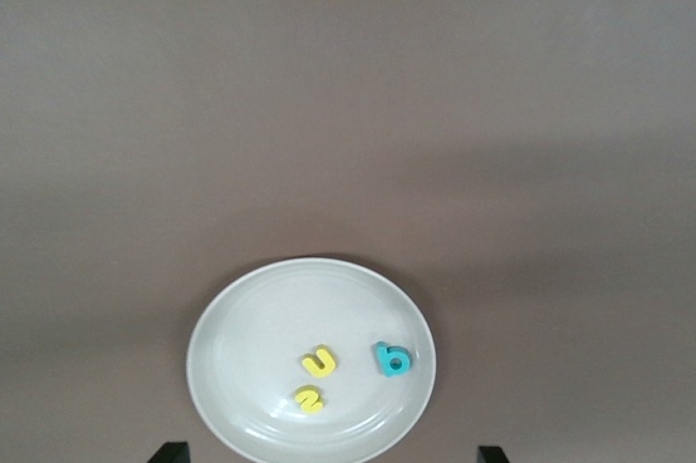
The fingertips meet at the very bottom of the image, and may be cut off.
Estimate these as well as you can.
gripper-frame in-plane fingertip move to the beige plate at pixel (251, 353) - 3.3 inches to the left and 1.1 inches down.
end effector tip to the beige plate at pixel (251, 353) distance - 10.0 inches.
